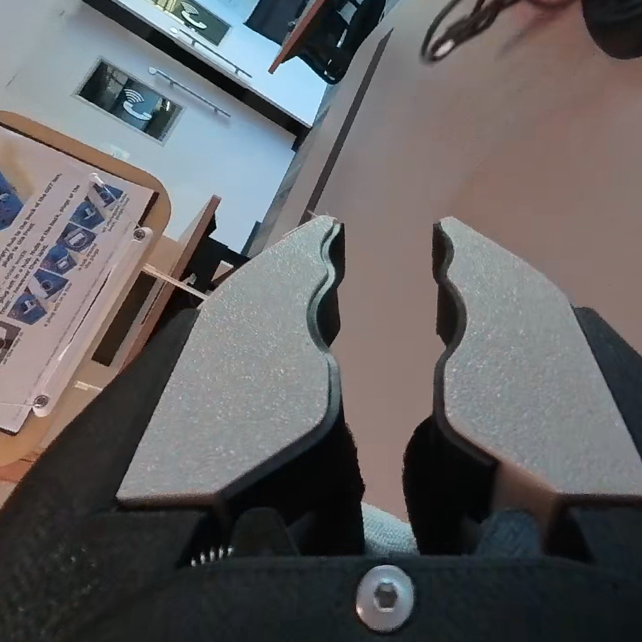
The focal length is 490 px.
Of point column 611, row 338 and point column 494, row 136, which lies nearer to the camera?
point column 611, row 338
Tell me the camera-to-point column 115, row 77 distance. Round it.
466 centimeters
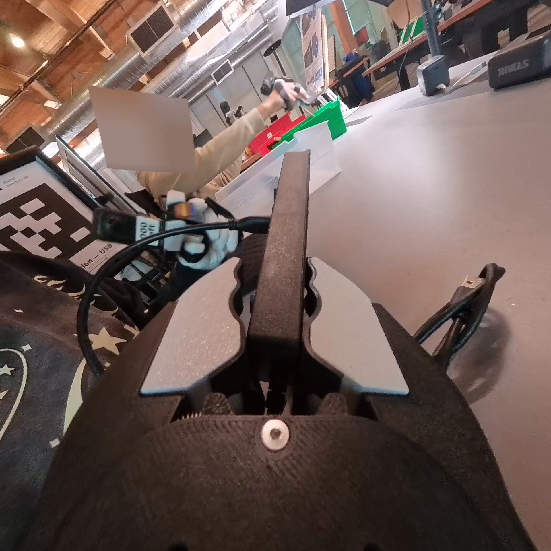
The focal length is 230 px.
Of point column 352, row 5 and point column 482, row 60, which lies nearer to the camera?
point column 482, row 60
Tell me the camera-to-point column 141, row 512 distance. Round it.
4 centimeters
